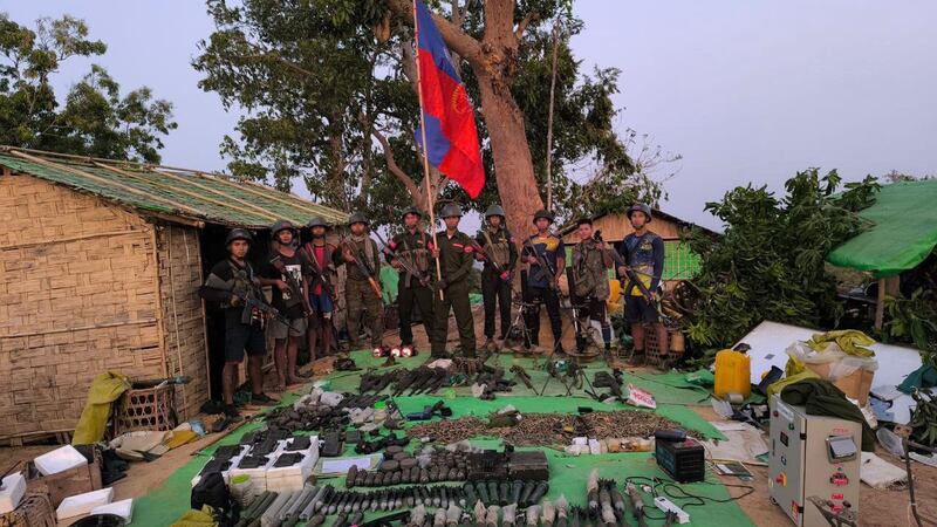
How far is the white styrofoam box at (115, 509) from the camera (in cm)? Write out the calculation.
Edge pixels: (92, 510), (131, 521)
Physical size: about 31.3 cm
Size in pixels = sqrt((131 - 92)^2 + (521 - 510)^2) = 41 px
Focal length: about 550 px
Depth = focal length * physical size / size in pixels = 550 * 31.3 / 41 = 419.9 cm
